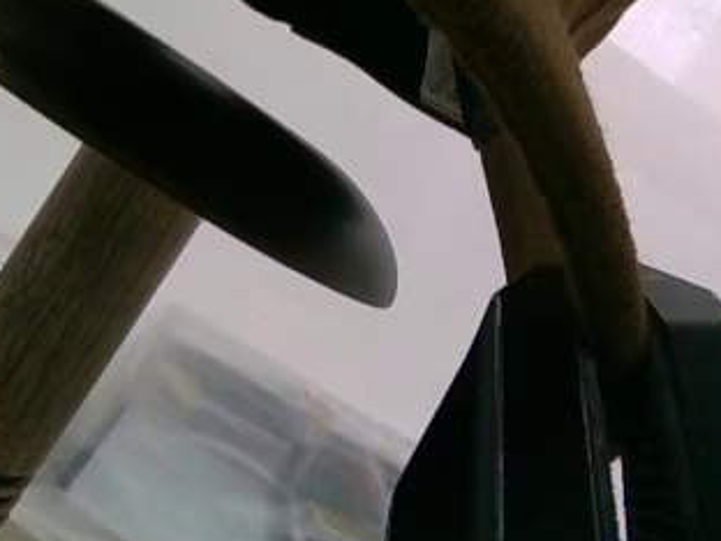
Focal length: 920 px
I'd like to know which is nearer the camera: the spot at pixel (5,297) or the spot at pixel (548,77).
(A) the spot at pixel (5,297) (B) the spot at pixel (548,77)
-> B
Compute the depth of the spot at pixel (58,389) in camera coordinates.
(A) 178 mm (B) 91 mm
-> A
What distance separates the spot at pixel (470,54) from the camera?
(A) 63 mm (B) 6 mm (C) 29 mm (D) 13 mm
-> A
